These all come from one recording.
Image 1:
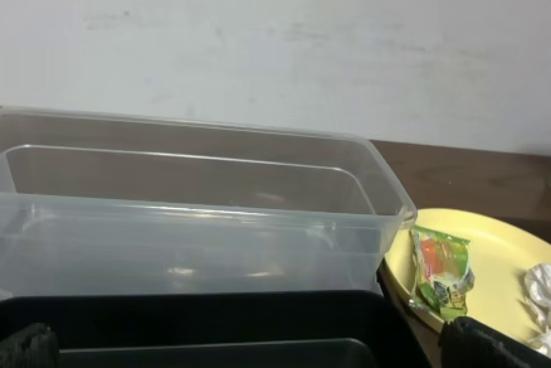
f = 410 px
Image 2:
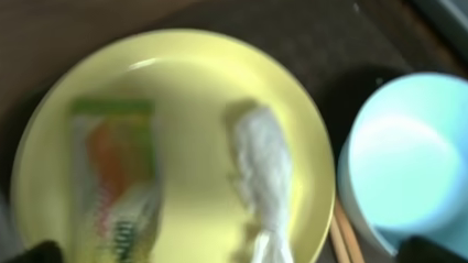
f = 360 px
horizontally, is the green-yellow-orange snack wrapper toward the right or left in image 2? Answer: left
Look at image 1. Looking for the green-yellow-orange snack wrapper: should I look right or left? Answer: right
